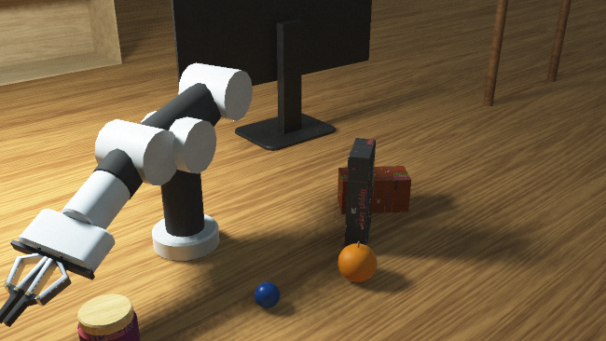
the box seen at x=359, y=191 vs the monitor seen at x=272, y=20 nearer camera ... The box.
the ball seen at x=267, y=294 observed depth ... 3 feet.
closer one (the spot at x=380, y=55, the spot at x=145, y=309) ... The spot at x=145, y=309.
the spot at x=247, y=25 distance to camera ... 4 feet.
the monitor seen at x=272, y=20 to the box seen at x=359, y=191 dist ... 2 feet.
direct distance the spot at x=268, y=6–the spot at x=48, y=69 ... 3 feet.
